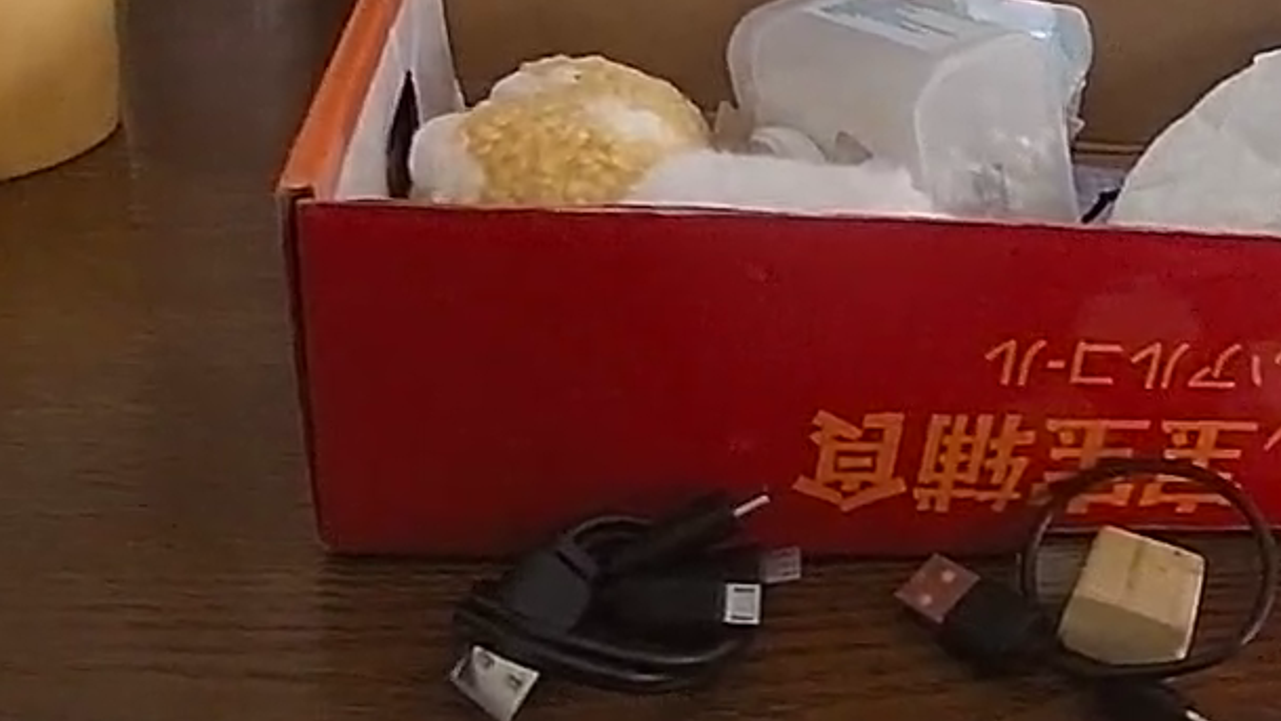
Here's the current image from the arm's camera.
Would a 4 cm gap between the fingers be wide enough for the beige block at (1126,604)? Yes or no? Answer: Yes
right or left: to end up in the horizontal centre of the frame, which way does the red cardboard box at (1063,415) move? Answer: Left
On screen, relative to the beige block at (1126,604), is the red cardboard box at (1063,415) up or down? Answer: Up
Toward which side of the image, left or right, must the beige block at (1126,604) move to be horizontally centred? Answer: Left
